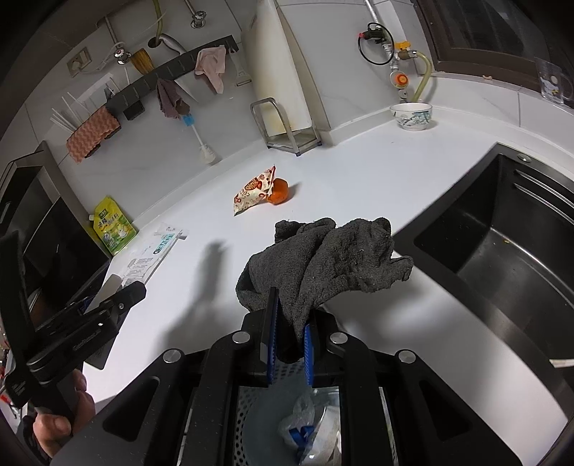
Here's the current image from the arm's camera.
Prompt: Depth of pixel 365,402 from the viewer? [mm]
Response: Maybe 48 mm.

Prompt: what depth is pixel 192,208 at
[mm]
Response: 548 mm.

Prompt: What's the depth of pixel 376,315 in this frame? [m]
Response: 0.179 m from the camera.

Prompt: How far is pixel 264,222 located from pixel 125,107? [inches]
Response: Somewhere around 21.9 in.

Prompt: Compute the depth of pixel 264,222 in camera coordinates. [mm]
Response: The camera is 358 mm from pixel 264,222.

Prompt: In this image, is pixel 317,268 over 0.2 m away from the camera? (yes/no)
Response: No.

